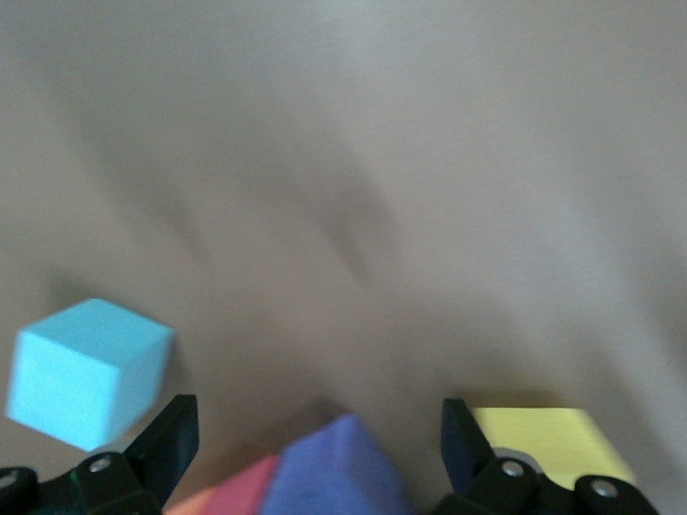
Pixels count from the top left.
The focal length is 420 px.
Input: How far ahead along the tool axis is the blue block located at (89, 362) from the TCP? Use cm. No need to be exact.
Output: 7
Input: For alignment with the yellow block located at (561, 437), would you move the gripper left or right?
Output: right
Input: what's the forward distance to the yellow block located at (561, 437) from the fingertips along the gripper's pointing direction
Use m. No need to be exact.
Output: 0.06
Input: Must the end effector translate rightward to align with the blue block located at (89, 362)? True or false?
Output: false
